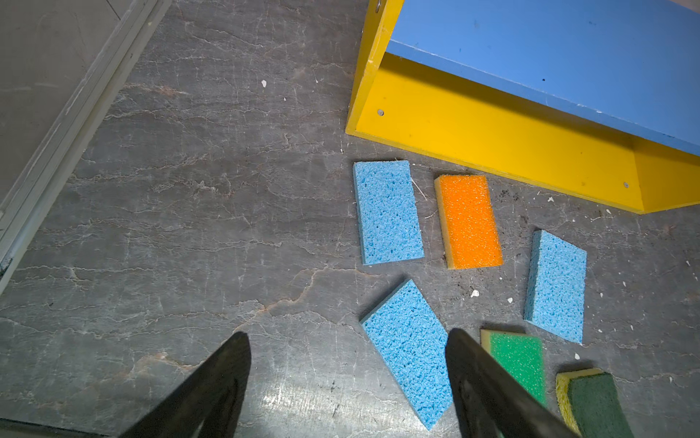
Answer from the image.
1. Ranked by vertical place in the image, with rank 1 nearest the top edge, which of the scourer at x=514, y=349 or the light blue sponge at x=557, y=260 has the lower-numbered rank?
the light blue sponge
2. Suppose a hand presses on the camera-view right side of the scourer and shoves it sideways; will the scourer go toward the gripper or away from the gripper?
toward the gripper
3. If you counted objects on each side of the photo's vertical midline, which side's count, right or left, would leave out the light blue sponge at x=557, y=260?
left
